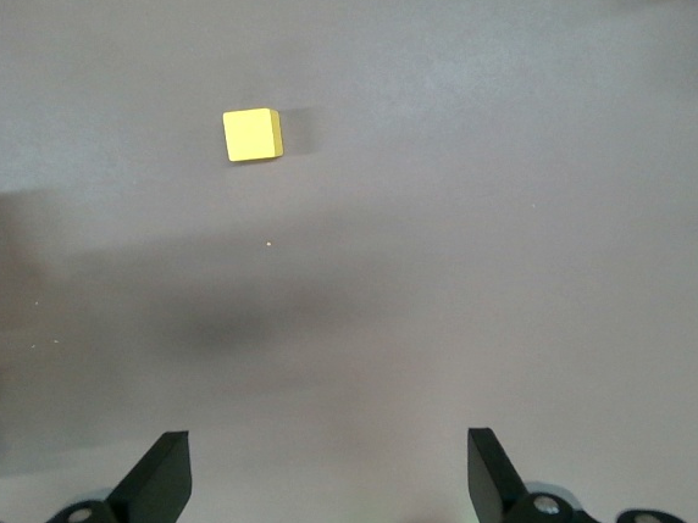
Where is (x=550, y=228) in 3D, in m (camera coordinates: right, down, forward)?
(0.235, -0.038, 0.542)

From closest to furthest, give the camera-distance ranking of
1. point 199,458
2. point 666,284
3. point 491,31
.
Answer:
1. point 491,31
2. point 666,284
3. point 199,458

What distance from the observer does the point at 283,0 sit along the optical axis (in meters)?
0.50

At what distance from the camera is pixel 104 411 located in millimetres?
643

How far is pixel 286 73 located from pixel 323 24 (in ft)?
0.21

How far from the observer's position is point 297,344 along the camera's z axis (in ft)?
1.96

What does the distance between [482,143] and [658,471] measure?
49.6 centimetres

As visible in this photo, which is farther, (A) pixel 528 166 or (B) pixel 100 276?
(B) pixel 100 276

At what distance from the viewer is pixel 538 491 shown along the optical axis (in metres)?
0.63

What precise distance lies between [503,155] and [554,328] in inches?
8.72

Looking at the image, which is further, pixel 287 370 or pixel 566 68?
pixel 287 370

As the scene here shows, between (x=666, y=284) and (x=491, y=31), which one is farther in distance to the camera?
(x=666, y=284)

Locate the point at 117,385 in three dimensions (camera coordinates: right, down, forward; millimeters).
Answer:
(-308, 166, 631)

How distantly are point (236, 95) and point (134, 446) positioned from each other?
489 millimetres

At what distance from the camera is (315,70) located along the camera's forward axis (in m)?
0.52

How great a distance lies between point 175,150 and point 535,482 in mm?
627

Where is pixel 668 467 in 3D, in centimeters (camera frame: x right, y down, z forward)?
(42.4, 27.4, 60.8)

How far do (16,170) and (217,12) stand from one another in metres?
0.30

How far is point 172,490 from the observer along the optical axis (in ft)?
0.46

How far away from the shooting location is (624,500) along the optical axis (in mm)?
624

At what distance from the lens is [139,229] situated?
1.888 feet

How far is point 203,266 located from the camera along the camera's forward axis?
582 millimetres

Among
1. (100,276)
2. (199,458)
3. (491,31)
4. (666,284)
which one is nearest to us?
(491,31)
